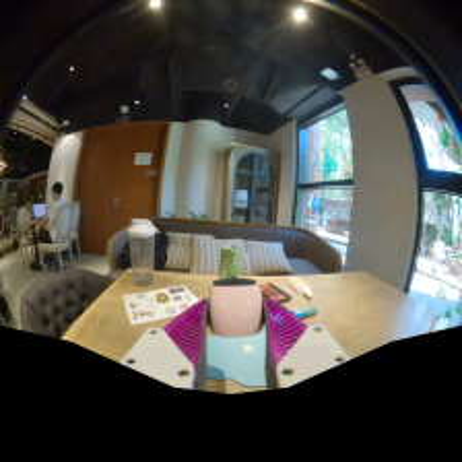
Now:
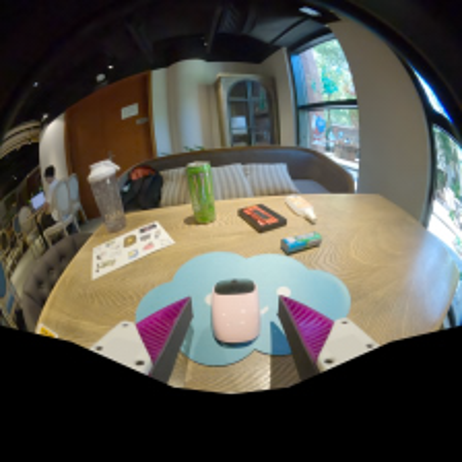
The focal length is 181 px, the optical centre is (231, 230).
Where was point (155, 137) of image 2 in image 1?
[162, 193]
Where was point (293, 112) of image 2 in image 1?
[293, 189]
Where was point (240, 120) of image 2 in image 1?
[243, 193]
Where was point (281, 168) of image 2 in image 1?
[278, 246]
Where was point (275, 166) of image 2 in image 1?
[272, 244]
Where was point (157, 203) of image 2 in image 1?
[164, 263]
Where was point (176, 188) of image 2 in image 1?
[181, 252]
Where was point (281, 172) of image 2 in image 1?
[277, 250]
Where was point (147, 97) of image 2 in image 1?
[161, 150]
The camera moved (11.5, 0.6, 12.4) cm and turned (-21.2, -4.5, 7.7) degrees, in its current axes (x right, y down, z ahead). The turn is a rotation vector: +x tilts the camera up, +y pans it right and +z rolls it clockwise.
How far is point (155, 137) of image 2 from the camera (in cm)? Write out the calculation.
In image 1: (162, 193)
Lens distortion: too large to triangulate
Depth by eye ≈ 236.0 cm
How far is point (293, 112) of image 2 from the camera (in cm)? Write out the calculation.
In image 1: (293, 189)
Lens distortion: too large to triangulate
Depth by eye ≈ 194.0 cm
